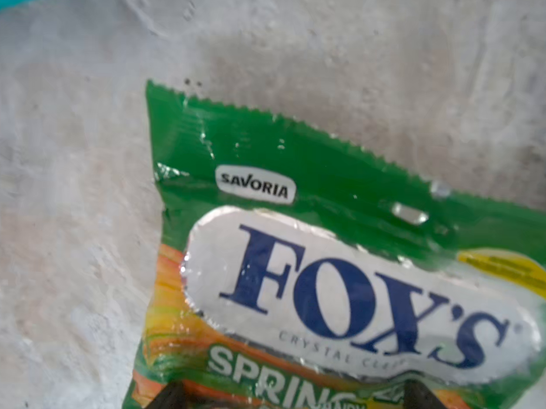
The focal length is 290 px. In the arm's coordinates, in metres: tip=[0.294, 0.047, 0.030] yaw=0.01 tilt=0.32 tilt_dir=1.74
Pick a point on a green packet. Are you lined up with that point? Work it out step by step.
Green packet: pixel (343, 278)
Going straight down, the gripper lands at: (296, 394)
Gap right in the picture ~ 0.013 m
Gap up in the picture ~ 0.040 m
Picture right, in the arm's axes = (cos(yaw), sin(yaw)) = (cos(0.01), sin(0.01)) = (1.000, 0.010)
Picture up, in the arm's axes = (-sin(yaw), cos(yaw)) = (-0.010, 1.000)
Move = gap right * picture right + gap up * picture up = 0.013 * (1.000, 0.010) + 0.040 * (-0.010, 1.000) = (0.013, 0.040) m
Goal = tip + move = (0.294, 0.047) + (0.013, 0.040) = (0.307, 0.087) m
Distance to move = sqrt(0.013**2 + 0.040**2) = 0.042 m
Lined up (within 0.02 m)? 0.042 >= 0.02, so no
